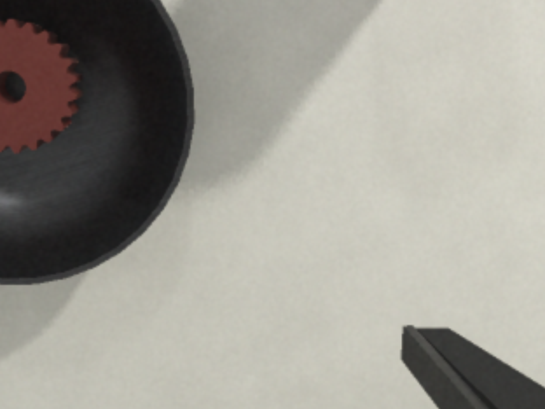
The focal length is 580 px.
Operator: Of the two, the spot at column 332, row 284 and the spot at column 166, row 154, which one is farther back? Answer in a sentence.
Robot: Between the spot at column 332, row 284 and the spot at column 166, row 154, the one lying at greater depth is the spot at column 332, row 284.
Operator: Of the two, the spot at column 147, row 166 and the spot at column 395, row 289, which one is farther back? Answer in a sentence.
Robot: Between the spot at column 147, row 166 and the spot at column 395, row 289, the one lying at greater depth is the spot at column 395, row 289.
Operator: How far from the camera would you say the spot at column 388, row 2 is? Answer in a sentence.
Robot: The spot at column 388, row 2 sits 29.4 centimetres from the camera.
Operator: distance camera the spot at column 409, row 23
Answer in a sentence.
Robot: Looking through the camera, the spot at column 409, row 23 is about 29.9 centimetres away.
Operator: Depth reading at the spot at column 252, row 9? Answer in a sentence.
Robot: The distance from the camera to the spot at column 252, row 9 is 28.3 centimetres.
